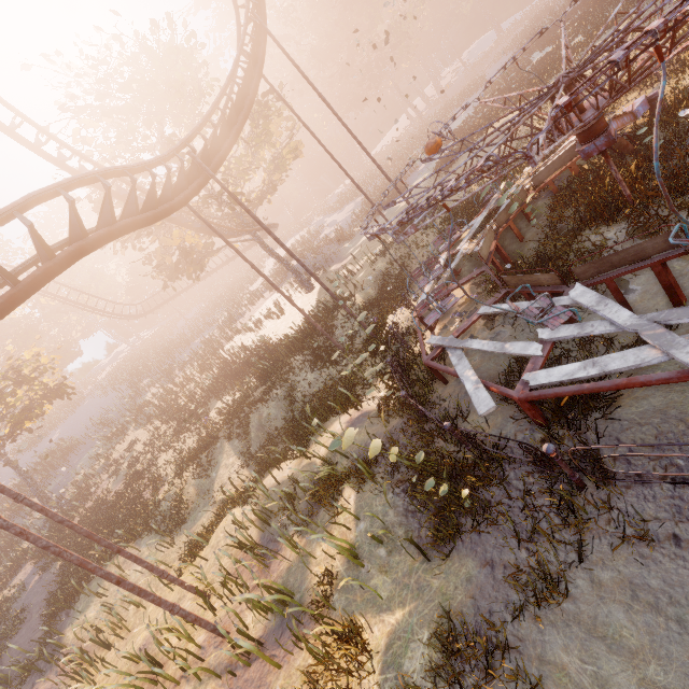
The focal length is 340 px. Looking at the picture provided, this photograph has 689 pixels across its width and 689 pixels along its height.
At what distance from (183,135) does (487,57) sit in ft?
229

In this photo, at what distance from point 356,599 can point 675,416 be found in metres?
6.16

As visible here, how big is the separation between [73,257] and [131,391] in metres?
32.1

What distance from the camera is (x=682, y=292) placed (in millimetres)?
5941

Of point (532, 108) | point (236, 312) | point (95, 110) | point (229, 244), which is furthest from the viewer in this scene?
point (236, 312)

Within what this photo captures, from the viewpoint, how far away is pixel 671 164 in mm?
8156

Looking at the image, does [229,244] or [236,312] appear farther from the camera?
[236,312]

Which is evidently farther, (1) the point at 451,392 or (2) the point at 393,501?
(1) the point at 451,392

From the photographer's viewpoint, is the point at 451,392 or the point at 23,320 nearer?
the point at 451,392

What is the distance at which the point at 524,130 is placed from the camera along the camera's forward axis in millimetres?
18594

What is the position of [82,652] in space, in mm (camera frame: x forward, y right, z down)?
(11695, -8899, 10471)

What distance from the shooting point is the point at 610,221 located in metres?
8.13

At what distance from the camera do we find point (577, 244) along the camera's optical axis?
343 inches

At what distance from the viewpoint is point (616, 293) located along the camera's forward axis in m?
6.34

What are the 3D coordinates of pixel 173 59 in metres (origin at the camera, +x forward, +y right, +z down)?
(21.67, -10.73, -17.91)

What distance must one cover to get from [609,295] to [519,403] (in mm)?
3855

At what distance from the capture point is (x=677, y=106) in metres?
9.16

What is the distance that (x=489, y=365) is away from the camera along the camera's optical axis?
27.5 feet

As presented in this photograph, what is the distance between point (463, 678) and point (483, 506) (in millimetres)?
2281

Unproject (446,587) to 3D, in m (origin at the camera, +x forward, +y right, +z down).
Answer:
(5.49, 1.62, 3.87)

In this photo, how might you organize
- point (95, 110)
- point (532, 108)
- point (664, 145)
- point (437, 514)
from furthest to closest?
point (95, 110) > point (664, 145) > point (532, 108) > point (437, 514)

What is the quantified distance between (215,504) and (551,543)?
1381 centimetres

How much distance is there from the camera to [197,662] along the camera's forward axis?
25.7 ft
